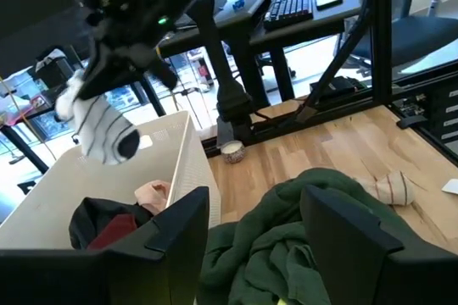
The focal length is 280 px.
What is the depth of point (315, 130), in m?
0.736
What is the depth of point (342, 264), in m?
0.075
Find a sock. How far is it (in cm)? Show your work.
Location: (102, 135)
Edge pixels: (78, 137), (112, 106)
Span in the image = √((112 − 78)² + (137 − 106)²) = 46 px
Real span ≈ 6.2 cm
Distance from the camera = focal length × real span / span in the image = 280 × 6.2 / 46 = 37.7 cm
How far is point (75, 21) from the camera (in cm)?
285.7
